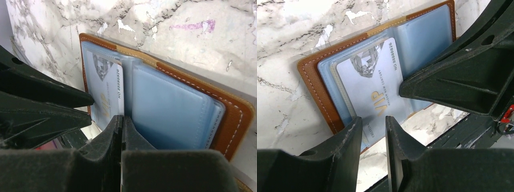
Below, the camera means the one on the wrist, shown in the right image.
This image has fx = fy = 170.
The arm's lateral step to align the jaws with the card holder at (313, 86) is 1.6 in left.
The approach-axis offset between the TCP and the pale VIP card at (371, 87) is 0.8 in.
